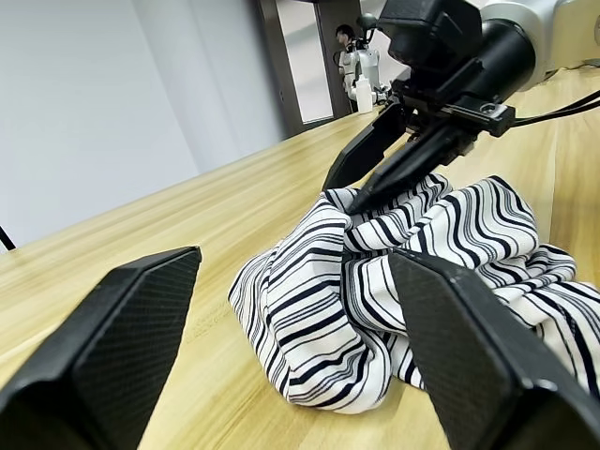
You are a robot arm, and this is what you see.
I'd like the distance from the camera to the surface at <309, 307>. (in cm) Maybe 14.3 centimetres.
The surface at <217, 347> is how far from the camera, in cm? It's roughly 19.7 centimetres from the lens.
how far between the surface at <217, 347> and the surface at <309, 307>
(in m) ~0.092 metres
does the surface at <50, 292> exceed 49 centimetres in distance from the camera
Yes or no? No
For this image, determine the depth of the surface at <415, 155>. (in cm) Around 18.5 centimetres.
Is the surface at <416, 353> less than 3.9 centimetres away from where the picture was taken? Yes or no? No
